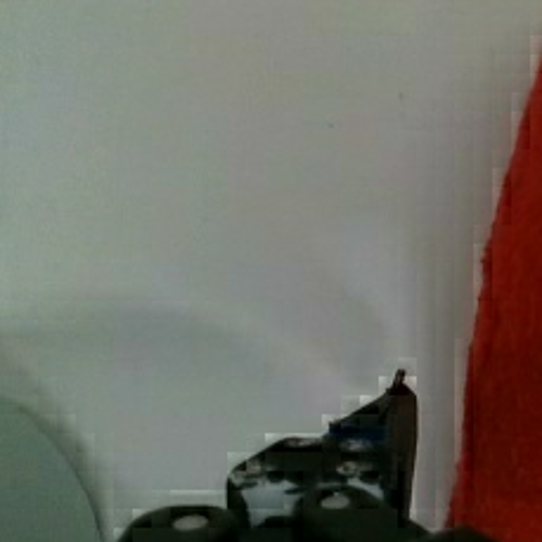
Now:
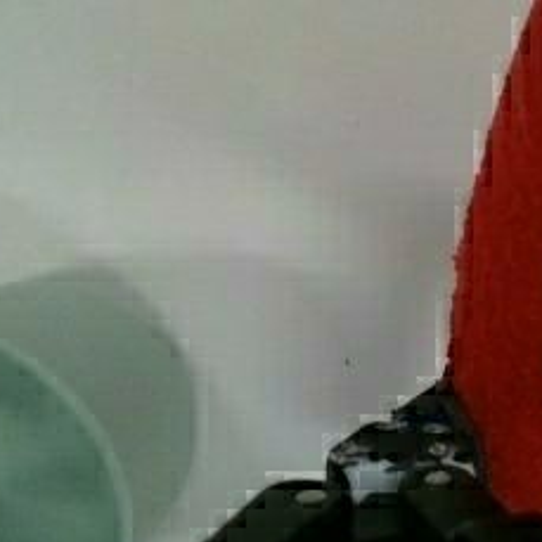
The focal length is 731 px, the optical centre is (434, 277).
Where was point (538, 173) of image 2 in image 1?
moved
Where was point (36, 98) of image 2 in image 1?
out of view
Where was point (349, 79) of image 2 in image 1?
out of view
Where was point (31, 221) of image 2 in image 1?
out of view
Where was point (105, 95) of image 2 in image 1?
out of view
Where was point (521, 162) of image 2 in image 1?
moved
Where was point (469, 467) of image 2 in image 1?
on the gripper
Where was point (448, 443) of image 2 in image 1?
on the gripper
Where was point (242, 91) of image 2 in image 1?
out of view
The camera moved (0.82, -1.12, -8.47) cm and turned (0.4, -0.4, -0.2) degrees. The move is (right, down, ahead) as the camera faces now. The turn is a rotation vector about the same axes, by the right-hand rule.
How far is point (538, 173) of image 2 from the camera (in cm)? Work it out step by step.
Match in image 1: it moved, so can't triangulate
Depth ≈ 11.5 cm
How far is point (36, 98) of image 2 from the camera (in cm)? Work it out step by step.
Match in image 1: out of view, so can't triangulate
Depth ≈ 24.6 cm
